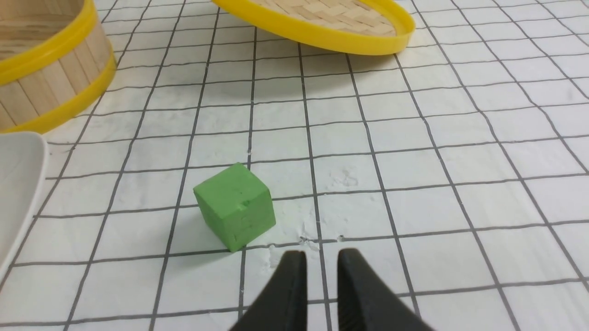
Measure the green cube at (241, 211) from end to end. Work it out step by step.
Real size ≈ 4.5 cm
Edges: (215, 175), (259, 236)
Size in the image = √((259 - 215)² + (236 - 175)²) = 75 px
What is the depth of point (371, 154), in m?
0.302
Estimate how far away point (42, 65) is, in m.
0.323
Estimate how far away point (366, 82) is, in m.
0.369
